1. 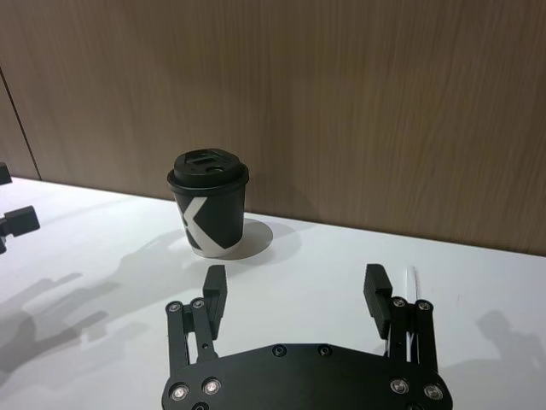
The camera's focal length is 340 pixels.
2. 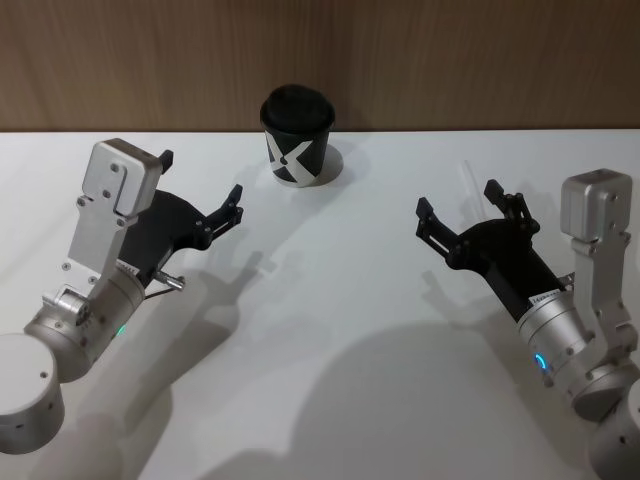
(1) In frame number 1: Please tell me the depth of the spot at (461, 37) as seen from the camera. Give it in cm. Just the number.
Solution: 31.3
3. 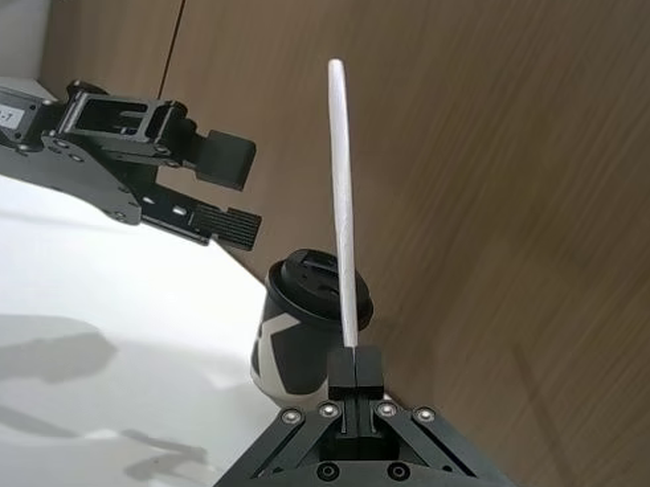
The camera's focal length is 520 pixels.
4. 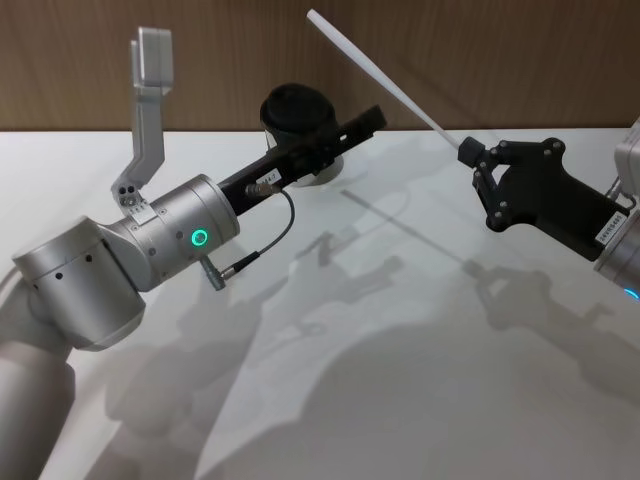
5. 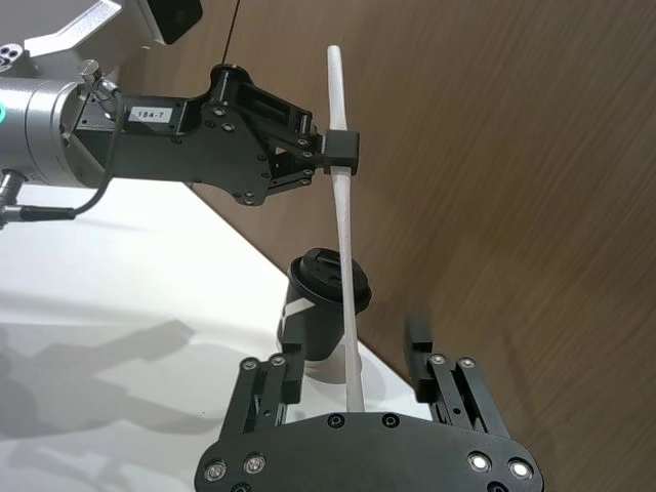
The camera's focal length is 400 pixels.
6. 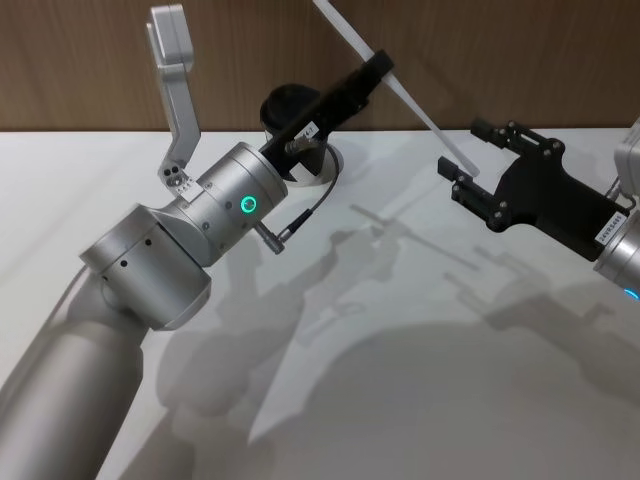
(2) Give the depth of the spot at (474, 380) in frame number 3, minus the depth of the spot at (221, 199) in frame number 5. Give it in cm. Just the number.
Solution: -24.0
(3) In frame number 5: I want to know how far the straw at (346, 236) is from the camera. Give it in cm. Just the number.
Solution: 21.6
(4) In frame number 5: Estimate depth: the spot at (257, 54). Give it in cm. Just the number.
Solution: 58.3
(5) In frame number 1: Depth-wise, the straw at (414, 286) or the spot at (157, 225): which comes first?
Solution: straw at (414, 286)
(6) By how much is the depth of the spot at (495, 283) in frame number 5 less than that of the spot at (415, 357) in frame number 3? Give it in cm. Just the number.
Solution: 7.5
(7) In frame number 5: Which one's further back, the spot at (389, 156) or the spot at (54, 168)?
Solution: spot at (389, 156)
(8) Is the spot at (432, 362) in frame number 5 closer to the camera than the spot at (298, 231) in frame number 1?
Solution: Yes.
